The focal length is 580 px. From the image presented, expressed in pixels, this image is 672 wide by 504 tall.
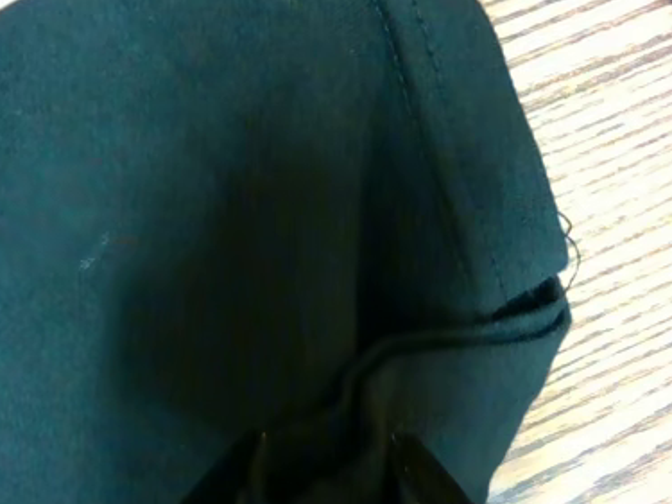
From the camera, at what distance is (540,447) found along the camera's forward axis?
5.56 inches

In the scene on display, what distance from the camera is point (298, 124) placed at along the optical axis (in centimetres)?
12.2

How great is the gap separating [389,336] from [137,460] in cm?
6.2

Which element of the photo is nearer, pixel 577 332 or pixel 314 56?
pixel 314 56

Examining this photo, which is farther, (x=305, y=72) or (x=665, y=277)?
(x=665, y=277)

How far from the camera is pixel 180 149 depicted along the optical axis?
0.398 feet

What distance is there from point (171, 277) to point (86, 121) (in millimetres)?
36

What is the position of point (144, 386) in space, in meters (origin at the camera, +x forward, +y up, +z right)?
(0.125, -0.029, -0.042)

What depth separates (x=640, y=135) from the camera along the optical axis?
13.9 cm

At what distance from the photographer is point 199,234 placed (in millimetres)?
124

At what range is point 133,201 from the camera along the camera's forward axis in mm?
122

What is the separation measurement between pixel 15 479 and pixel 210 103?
9.1 cm

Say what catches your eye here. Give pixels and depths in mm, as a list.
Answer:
- fabric (206, 214): 124 mm

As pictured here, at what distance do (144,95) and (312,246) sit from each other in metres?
0.047

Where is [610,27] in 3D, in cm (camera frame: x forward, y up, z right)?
(13.7, 5.3, 6.5)

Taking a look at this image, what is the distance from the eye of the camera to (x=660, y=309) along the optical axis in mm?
142

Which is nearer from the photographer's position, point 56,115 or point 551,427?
point 56,115

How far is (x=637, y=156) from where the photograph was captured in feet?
0.458
